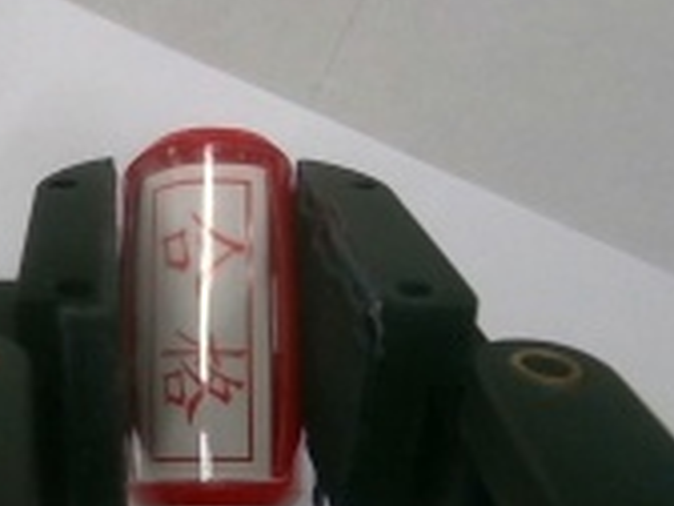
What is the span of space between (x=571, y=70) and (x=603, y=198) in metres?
0.02

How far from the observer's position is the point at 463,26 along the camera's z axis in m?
0.17

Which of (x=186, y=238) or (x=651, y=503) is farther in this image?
(x=186, y=238)

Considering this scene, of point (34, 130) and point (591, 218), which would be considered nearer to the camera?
point (34, 130)

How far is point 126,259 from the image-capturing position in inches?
4.22

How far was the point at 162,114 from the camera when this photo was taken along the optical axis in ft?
0.48

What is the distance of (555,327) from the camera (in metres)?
0.15

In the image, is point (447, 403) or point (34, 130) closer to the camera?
point (447, 403)

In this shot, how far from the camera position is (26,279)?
0.09 meters

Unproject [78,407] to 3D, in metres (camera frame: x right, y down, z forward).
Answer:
(-0.025, 0.015, 0.082)

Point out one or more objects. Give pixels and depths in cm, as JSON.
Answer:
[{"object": "red stamp", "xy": [210, 331], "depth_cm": 10.2}]

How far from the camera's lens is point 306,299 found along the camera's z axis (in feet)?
0.35

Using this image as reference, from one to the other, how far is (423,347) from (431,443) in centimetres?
1.1

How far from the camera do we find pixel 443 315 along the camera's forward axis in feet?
0.28

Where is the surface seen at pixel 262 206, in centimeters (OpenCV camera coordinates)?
(-0.9, -0.6, 10.9)

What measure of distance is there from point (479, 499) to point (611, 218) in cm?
9.1

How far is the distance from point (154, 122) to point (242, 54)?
20 millimetres

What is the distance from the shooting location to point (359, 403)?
0.289 ft
